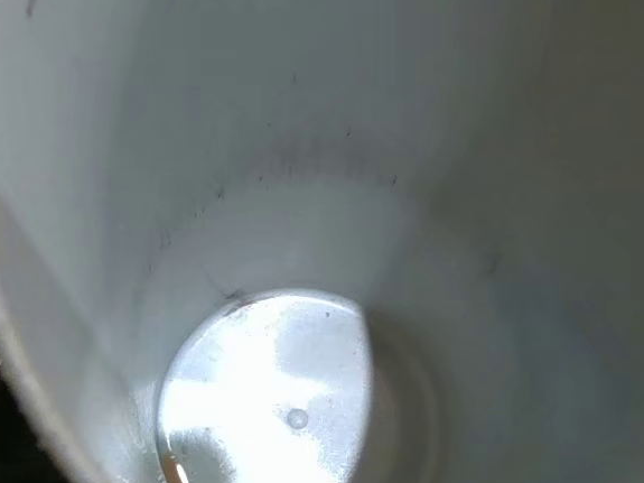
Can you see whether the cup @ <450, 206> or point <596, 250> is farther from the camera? The cup @ <450, 206>.
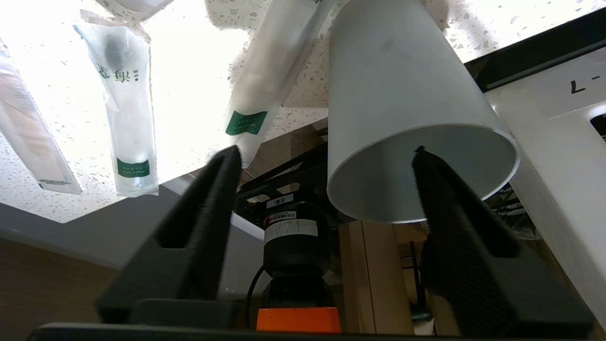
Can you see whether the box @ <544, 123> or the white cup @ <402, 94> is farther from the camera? The box.
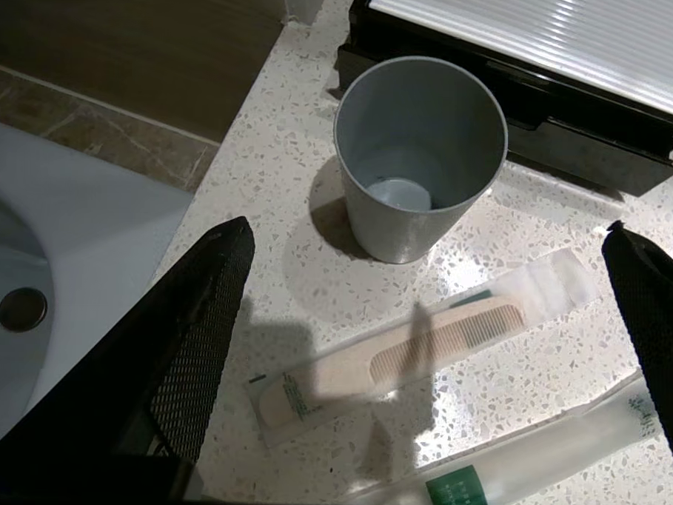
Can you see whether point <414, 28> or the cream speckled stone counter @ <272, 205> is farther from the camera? The cream speckled stone counter @ <272, 205>.
